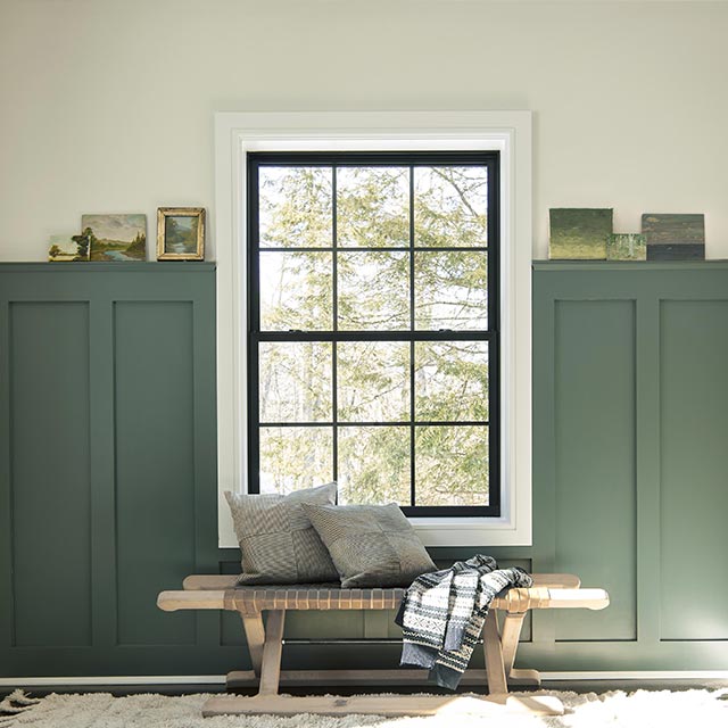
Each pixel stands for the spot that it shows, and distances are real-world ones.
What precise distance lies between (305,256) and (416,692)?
2.00m

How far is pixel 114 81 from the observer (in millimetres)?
3939

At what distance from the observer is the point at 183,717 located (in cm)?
347

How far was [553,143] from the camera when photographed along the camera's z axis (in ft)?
13.0

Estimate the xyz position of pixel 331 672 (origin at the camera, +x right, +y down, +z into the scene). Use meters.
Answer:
(-0.14, 1.35, 3.88)

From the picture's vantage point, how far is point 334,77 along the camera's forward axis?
3941 mm

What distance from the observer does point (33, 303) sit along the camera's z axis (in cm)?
392

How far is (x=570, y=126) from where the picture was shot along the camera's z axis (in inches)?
156

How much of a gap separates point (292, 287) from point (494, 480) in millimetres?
1304

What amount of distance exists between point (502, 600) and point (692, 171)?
6.82 feet

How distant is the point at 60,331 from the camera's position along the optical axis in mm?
3932

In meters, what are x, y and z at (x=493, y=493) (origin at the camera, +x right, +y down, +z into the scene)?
(0.60, 0.60, 4.14)

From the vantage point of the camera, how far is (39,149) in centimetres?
394

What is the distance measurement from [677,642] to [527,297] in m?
1.68

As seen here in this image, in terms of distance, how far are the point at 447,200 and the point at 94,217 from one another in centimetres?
160

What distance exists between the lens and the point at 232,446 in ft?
12.9

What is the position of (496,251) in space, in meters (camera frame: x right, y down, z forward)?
(0.62, -0.52, 4.12)

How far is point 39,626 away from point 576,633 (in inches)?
94.0
